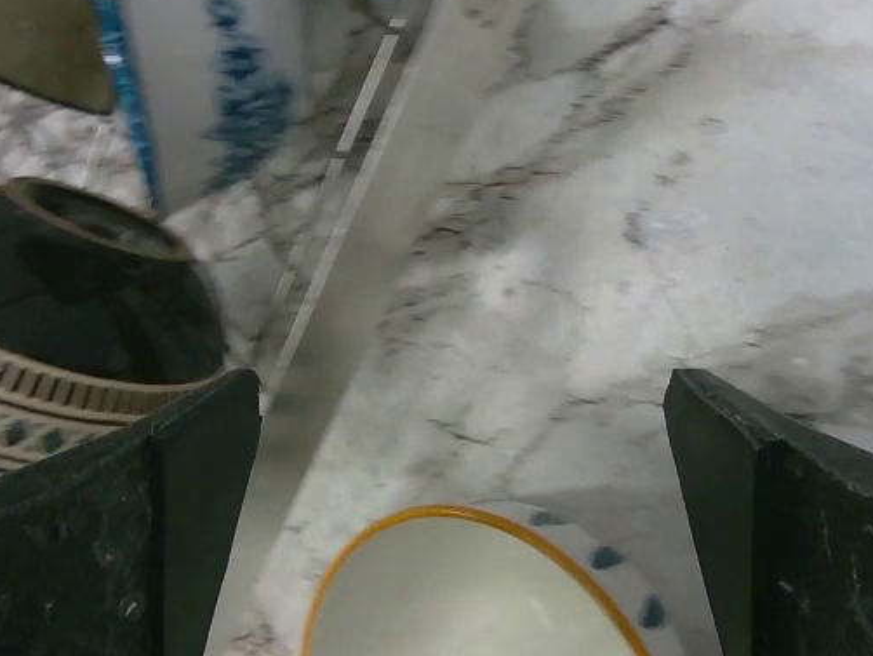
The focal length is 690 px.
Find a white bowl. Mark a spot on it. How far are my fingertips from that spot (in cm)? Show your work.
Where the fingertips would meet: at (464, 381), depth ≈ 14.9 cm
White bowl: at (454, 608), depth ≈ 20.1 cm
Forward = object depth - fingertip depth = 20.1 - 14.9 = 5.2 cm
Right of the fingertips ≈ -0.5 cm
Down from the fingertips ≈ 7.3 cm
Total distance = √(forward² + right² + down²) = √(5.2² + (-0.5)² + 7.3²) = 9.0 cm
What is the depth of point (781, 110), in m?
0.183
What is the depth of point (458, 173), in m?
0.235
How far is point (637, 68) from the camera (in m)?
0.204
